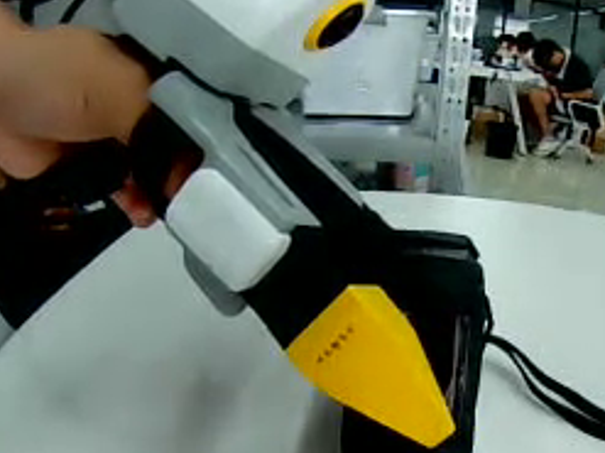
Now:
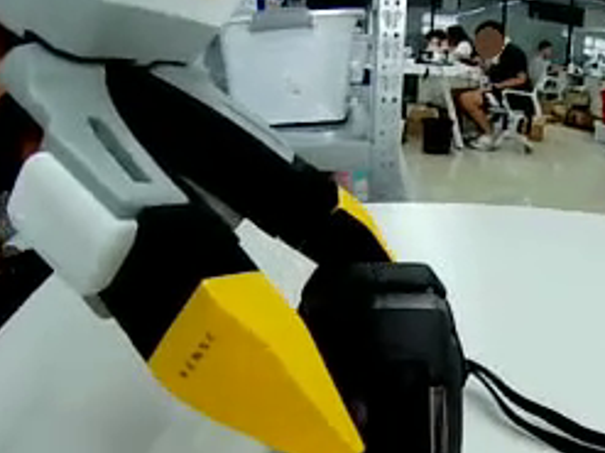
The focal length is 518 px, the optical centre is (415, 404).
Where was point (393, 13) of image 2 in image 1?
[462, 19]
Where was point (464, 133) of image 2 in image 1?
[528, 140]
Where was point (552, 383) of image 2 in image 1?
[578, 368]
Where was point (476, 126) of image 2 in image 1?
[540, 133]
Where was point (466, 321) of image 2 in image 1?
[503, 310]
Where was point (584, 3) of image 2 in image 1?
out of view
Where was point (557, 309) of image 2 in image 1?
[588, 307]
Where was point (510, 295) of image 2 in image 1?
[547, 290]
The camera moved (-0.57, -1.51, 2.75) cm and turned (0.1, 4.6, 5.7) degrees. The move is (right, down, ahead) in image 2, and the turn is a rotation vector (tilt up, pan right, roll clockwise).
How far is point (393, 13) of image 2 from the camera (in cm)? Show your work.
Match in image 1: (462, 19)
Lens distortion: too large to triangulate
Depth ≈ 67.2 cm
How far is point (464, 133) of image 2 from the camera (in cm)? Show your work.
Match in image 1: (528, 140)
Lens distortion: too large to triangulate
Depth ≈ 381.6 cm
